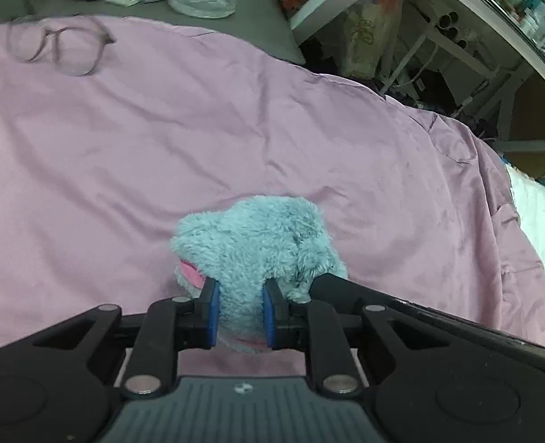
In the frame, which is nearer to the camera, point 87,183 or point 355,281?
point 87,183

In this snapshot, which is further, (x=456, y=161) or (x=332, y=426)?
(x=456, y=161)

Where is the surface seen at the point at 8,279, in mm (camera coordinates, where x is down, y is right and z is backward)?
(43, -180, -179)

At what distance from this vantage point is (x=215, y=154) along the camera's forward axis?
0.956ft

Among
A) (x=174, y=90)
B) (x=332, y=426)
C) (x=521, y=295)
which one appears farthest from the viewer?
(x=521, y=295)

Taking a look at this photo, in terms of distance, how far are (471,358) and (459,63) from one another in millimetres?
1099

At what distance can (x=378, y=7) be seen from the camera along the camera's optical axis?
62.6cm

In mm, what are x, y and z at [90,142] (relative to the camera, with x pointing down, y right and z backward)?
(-65, -150, -247)

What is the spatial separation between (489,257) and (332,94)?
0.285 meters

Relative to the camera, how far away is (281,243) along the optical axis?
159 mm

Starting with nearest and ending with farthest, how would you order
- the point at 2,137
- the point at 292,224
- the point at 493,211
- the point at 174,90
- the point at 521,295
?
the point at 292,224 < the point at 2,137 < the point at 174,90 < the point at 521,295 < the point at 493,211

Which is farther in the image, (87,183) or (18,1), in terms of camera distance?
(18,1)

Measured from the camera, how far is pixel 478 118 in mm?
900

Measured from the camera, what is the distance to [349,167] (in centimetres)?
34.7

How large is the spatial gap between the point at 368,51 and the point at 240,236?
2.406ft

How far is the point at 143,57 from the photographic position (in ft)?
1.018

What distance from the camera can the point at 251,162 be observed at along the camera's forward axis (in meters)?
0.305

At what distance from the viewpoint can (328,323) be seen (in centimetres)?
8.9

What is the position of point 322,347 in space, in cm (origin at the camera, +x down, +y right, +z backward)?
(3.0, 1.2, -7.7)

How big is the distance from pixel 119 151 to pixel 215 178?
0.085 meters

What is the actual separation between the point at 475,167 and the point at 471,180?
1.18 inches

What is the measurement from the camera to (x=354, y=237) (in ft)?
1.005

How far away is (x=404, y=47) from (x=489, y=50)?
0.363 metres
